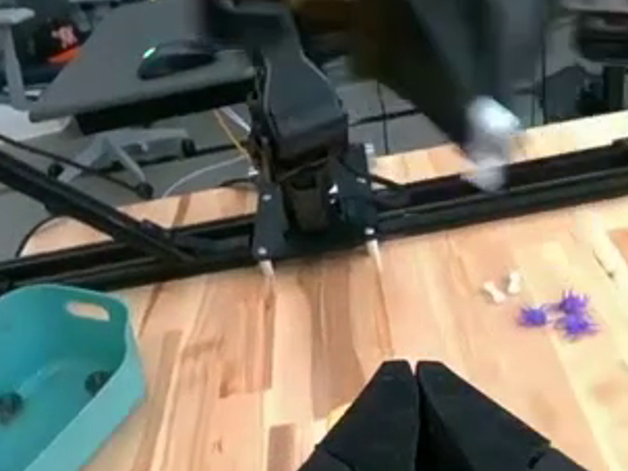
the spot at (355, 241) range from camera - 663mm.
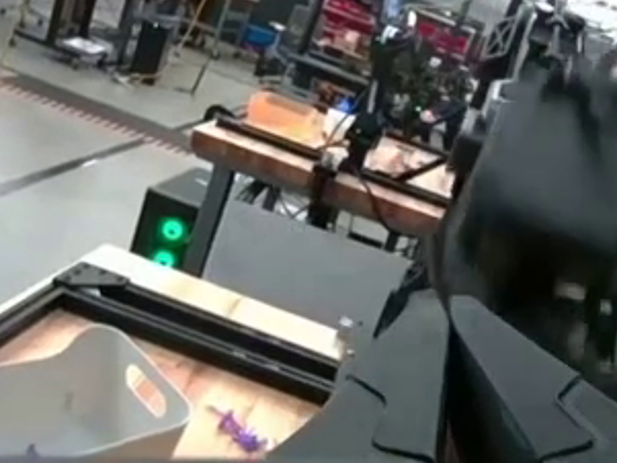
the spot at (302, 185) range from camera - 1748mm.
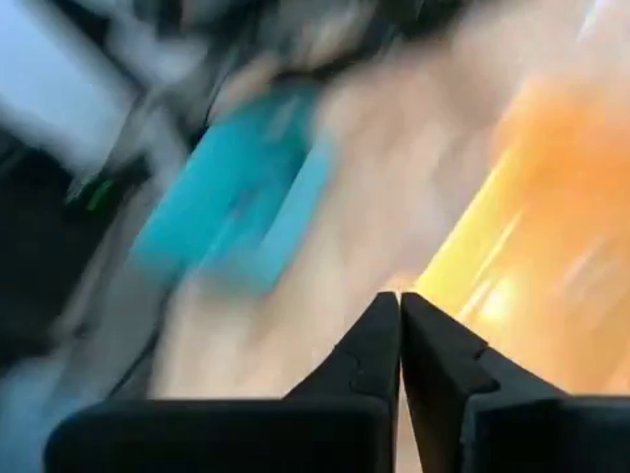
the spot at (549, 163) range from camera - 302mm.
